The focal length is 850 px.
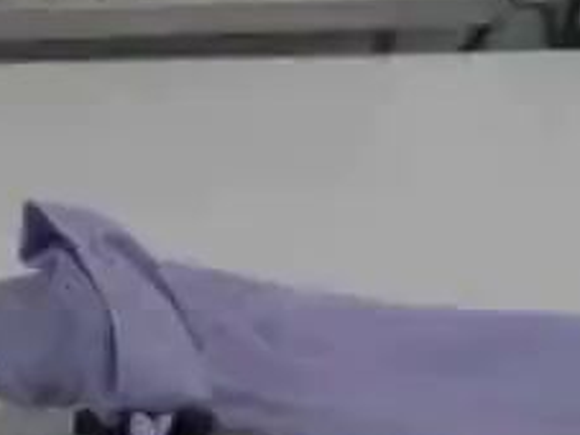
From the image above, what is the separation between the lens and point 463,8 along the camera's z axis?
3.525 feet

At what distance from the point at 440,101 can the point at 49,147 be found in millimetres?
266

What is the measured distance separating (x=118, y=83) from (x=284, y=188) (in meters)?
0.175

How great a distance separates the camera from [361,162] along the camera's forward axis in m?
0.500

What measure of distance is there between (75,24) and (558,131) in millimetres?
582

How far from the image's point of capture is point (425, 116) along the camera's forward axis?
1.874 ft

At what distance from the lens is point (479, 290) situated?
0.396m

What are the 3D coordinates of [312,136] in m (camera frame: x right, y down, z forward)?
(0.011, -0.049, 0.526)

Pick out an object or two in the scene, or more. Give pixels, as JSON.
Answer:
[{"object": "T-shirt", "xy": [422, 408]}]

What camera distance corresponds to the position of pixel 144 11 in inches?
37.98

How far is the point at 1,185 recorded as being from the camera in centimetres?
42.9

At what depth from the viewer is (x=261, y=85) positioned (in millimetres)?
593

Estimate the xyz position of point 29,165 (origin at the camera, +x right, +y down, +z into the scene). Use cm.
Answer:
(-14.5, -2.9, 45.3)

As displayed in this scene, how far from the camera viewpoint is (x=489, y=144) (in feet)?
1.781
